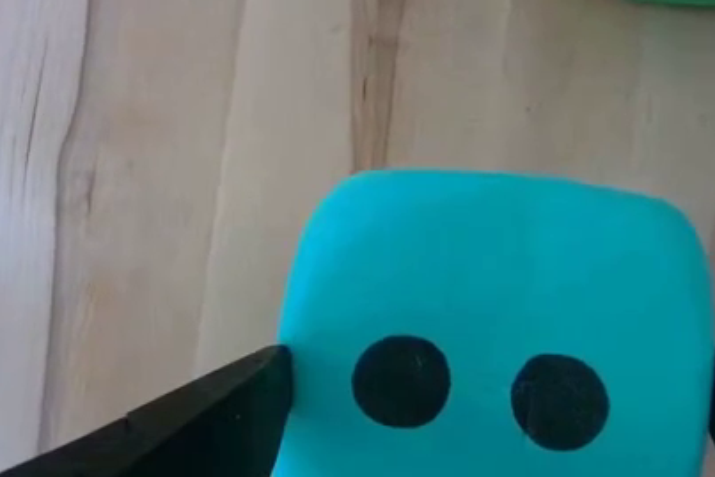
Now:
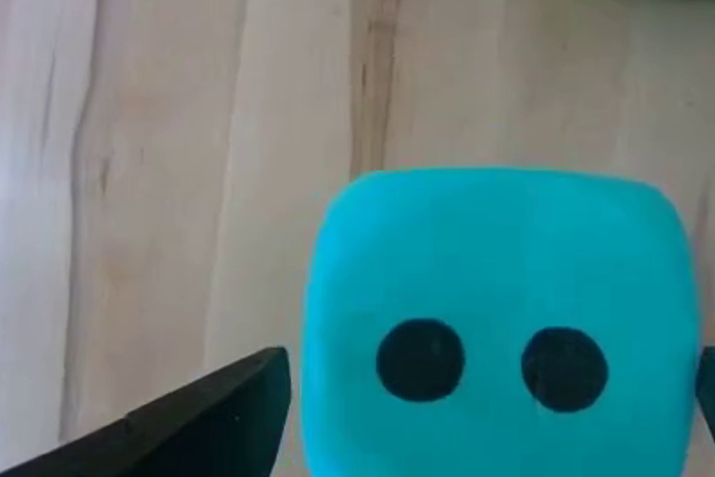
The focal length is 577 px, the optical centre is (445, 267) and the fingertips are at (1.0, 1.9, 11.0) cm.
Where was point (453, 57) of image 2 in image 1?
[456, 72]
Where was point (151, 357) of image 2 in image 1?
[135, 379]
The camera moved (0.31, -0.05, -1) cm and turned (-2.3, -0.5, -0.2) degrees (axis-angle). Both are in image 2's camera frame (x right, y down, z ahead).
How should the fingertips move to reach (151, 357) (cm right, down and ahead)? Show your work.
Same point in image 1: (135, 379)
Lens distortion: small
With the camera's turn undone = (135, 379) rotated by (2.3, 0.5, 0.2) degrees = (143, 354)
Parallax in x = 143 - 151 = -8 px, too small to triangulate
Estimated depth: about 20.1 cm
Right of the camera = (x - centre x) * depth / focal length = (151 - 445) * 20.1 / 577 = -10.2 cm
Down from the camera = (y - centre y) * depth / focal length = (357 - 267) * 20.1 / 577 = 3.1 cm
From the fingertips = (right, down, depth) - fingertips = (-10.2, 3.1, 20.1) - (1.0, 1.9, 11.0) = (-11.2, 1.2, 9.1) cm
If I closed now, would that point be between the fingertips? no
